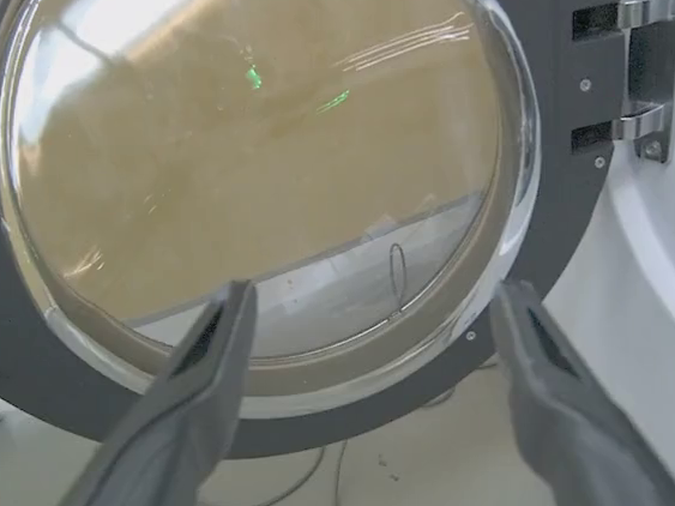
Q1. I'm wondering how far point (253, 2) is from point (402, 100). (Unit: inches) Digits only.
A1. 3.6

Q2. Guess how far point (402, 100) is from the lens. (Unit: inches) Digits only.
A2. 12.9

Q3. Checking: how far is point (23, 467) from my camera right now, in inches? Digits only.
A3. 33.0

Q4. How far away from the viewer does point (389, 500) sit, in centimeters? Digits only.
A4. 69.0

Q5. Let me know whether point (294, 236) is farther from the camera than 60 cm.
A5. nope

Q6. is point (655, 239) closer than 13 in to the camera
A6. nope

